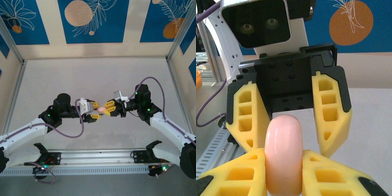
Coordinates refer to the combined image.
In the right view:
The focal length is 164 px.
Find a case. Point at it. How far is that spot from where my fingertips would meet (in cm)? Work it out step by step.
Where the fingertips would meet: at (285, 158), depth ≈ 9.4 cm
Case: at (283, 146), depth ≈ 7.8 cm
Forward = object depth - fingertip depth = 7.8 - 9.4 = -1.6 cm
Right of the fingertips ≈ -0.1 cm
Down from the fingertips ≈ -1.2 cm
Straight-line distance = sqrt(forward^2 + right^2 + down^2) = sqrt((-1.6)^2 + (-0.1)^2 + (-1.2)^2) = 2.0 cm
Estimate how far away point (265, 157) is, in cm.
7.9
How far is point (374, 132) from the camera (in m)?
0.455
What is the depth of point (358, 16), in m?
0.605
